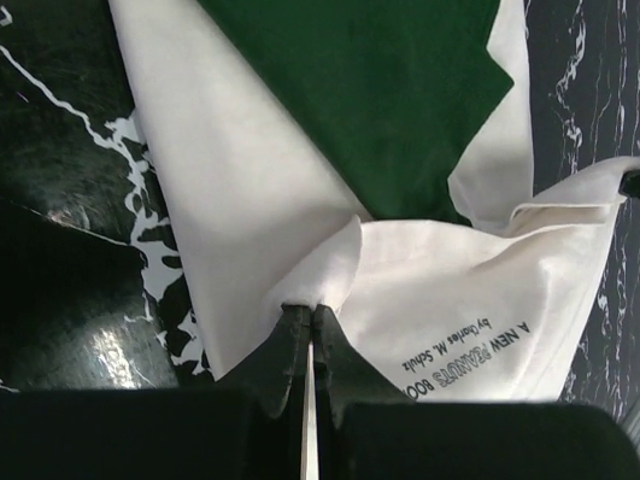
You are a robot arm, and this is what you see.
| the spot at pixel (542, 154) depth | 35.1 cm |
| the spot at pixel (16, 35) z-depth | 13.1 cm |
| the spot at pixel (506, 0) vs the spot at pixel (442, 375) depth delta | 5.0 cm |
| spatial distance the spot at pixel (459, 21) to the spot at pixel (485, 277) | 12.4 cm |
